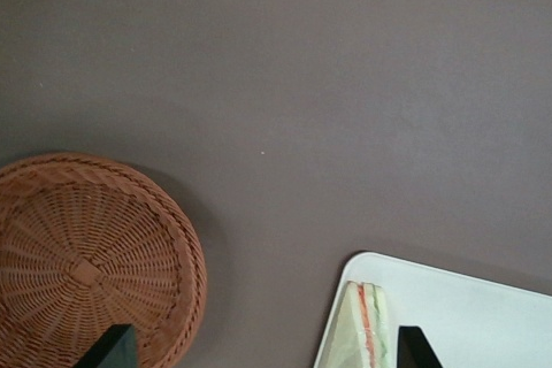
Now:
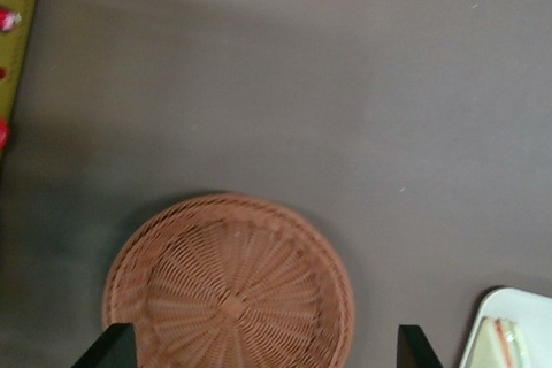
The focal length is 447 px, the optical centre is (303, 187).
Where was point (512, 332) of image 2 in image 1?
[374, 296]
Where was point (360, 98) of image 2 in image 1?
[217, 57]
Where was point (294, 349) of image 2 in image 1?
[155, 315]
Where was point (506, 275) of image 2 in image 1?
[368, 239]
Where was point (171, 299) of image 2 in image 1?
[20, 266]
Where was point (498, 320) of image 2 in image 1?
[361, 284]
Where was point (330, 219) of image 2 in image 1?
[189, 182]
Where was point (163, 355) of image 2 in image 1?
[14, 326]
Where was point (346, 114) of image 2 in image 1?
[203, 74]
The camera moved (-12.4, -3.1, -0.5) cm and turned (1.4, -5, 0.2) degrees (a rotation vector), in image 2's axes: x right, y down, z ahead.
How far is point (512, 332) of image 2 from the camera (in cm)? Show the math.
In image 1: (374, 296)
Lens distortion: small
Corrected for the turn = (374, 296) rotated by (-1.4, 5, -0.2) degrees = (416, 309)
Shift in x = 416 − 512 = -96 px
Pixels from centre = 416 − 303 = 113 px
Depth = (focal length × move right − pixels from centre × move ahead) / shift = (447 × (-12.4) − 113 × (-0.5)) / (-96) = (-5542.8 − (-56.5)) / (-96) = -5486.3 / (-96) = 57.1 cm
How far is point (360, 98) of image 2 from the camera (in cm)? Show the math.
In image 1: (217, 57)
Lens distortion: small
Corrected for the turn = (217, 57) rotated by (-1.4, 5, -0.2) degrees = (257, 71)
Shift in x = 257 − 360 = -103 px
Pixels from centre = 257 − 303 = -46 px
Depth = (focal length × move right − pixels from centre × move ahead) / shift = (447 × (-12.4) − (-46) × (-0.5)) / (-103) = (-5542.8 − 23) / (-103) = -5565.8 / (-103) = 54.0 cm
